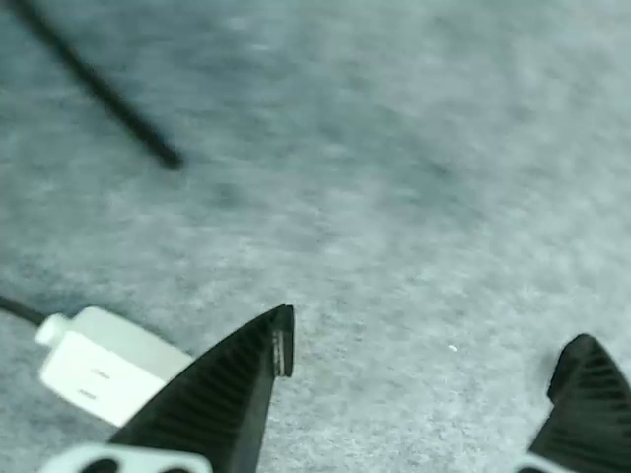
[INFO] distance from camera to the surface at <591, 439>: 8 cm
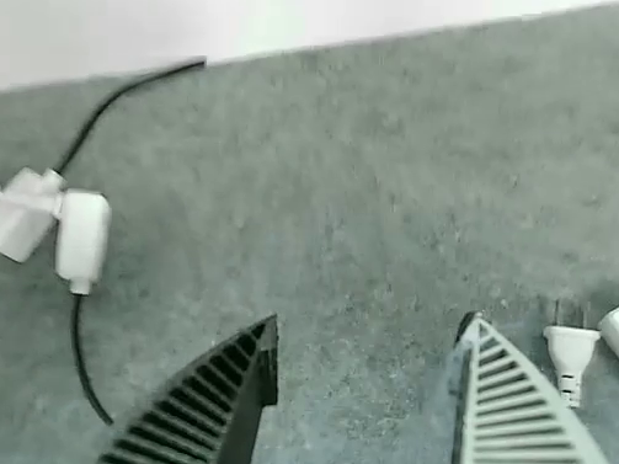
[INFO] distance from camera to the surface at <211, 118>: 35 cm
